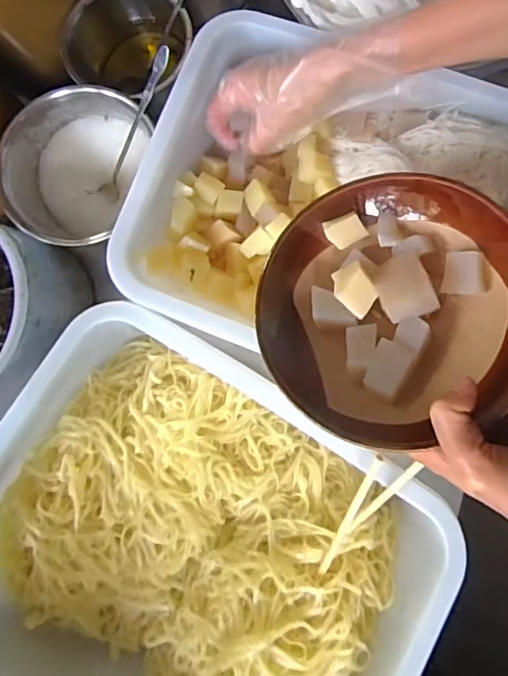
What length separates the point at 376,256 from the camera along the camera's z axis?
399 millimetres

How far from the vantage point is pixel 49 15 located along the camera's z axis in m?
0.445

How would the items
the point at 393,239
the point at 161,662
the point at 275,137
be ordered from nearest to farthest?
the point at 393,239
the point at 275,137
the point at 161,662

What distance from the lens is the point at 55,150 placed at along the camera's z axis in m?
0.497

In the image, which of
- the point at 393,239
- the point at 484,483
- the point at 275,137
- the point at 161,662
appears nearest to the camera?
the point at 484,483

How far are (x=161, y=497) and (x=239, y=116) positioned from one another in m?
0.309

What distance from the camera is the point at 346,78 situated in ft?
1.205

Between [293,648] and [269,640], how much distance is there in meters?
0.021

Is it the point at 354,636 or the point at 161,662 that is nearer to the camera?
the point at 354,636

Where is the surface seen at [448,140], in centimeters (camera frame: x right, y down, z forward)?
(16.3, -16.5, 41.0)

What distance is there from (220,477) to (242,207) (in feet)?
0.719

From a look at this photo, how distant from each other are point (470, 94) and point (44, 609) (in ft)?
1.708

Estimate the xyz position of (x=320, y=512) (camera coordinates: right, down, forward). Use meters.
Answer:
(0.058, 0.133, 0.495)

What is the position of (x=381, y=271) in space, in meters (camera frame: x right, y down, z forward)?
(0.091, -0.050, 0.376)

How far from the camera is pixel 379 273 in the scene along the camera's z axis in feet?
1.246

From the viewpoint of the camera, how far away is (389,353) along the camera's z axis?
360 mm

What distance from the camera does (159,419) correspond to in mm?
468

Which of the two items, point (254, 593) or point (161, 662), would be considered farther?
point (161, 662)

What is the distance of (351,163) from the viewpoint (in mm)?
457

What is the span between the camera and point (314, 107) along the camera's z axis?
1.289 ft

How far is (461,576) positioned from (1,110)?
515 millimetres

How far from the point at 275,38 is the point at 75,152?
21.8cm
